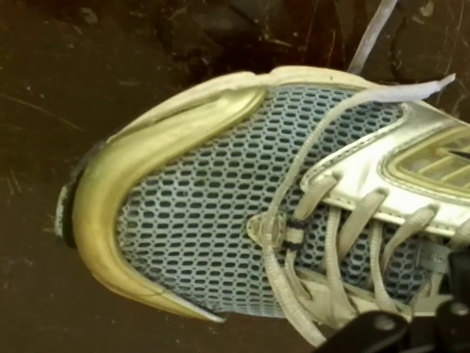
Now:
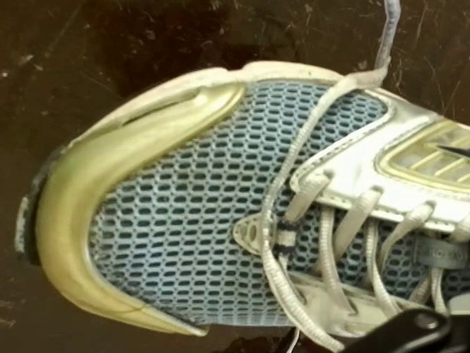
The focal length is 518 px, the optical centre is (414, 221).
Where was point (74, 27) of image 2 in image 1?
out of view
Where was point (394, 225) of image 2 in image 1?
moved
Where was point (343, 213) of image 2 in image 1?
moved
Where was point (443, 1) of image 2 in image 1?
out of view
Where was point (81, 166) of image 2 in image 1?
moved
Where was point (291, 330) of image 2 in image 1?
out of view
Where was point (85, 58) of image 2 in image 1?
out of view
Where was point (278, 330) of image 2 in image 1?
out of view
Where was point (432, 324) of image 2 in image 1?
on the gripper
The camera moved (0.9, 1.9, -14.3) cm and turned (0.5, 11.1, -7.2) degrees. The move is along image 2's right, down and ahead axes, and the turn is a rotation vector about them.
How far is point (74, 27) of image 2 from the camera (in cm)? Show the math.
Same point in image 1: out of view, so can't triangulate
Depth by eye ≈ 30.4 cm
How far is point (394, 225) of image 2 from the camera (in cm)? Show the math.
Same point in image 1: it moved, so can't triangulate
Depth by eye ≈ 17.3 cm
